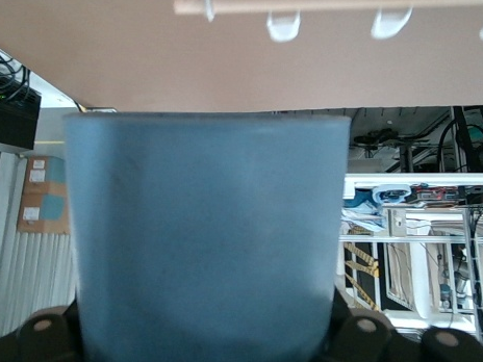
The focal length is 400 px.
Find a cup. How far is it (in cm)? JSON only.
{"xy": [207, 231], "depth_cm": 8.9}
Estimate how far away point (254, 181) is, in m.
0.09
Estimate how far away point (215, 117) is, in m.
0.09
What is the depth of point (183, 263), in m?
0.09
